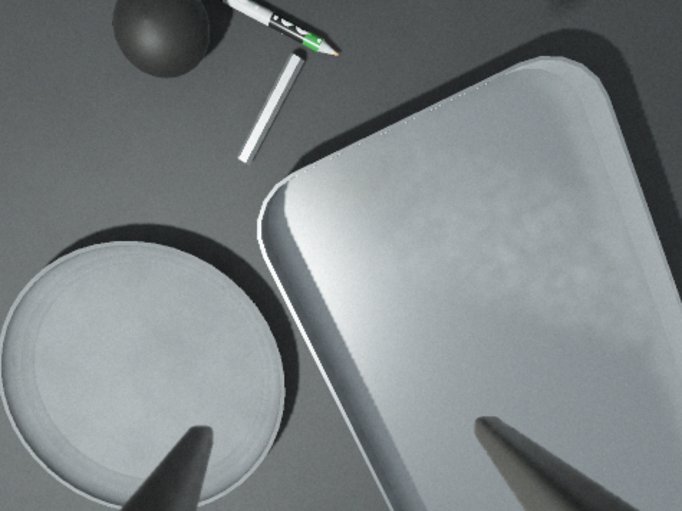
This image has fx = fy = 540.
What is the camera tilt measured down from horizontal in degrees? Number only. 80
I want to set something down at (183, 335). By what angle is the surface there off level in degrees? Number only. 0
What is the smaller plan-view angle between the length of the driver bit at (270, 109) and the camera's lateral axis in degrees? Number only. 60
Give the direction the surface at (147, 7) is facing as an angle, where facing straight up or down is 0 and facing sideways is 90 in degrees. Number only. 10
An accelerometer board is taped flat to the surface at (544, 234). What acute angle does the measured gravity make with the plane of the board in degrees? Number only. 90
